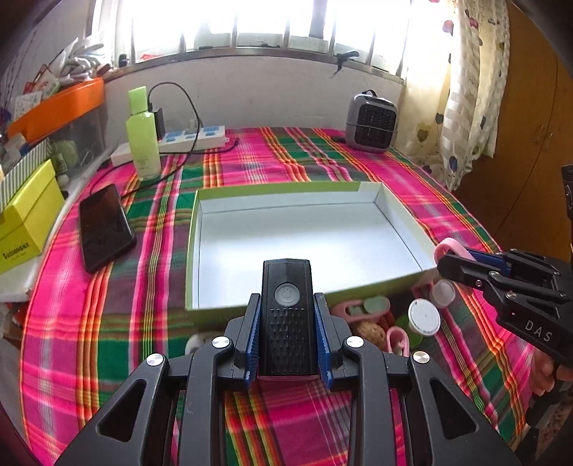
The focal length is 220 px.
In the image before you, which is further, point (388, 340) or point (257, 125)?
point (257, 125)

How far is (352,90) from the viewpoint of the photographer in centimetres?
54.6

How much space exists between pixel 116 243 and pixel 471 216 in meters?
0.585

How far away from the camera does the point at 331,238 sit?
0.240 m

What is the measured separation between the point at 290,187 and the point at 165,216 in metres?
0.156

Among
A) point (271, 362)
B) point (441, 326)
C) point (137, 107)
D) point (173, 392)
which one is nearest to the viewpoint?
point (173, 392)

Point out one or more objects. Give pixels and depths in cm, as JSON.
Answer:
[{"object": "black light", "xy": [287, 315], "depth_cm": 10.3}, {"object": "green box", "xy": [408, 237], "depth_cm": 23.9}]

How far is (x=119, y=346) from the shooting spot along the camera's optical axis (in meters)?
0.132

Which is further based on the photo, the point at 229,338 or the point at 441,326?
the point at 441,326

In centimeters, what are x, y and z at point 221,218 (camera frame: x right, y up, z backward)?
(-7.4, 2.9, -24.5)

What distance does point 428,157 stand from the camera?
25.46 inches

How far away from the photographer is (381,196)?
0.281 m

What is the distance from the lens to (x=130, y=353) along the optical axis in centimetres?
13.1

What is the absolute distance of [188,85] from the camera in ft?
1.395

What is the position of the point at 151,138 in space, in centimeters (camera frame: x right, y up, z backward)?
(-20.8, 16.3, -26.5)

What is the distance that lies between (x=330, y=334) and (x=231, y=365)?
1.63 inches

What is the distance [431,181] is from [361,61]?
45.8cm

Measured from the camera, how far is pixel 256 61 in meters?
0.432
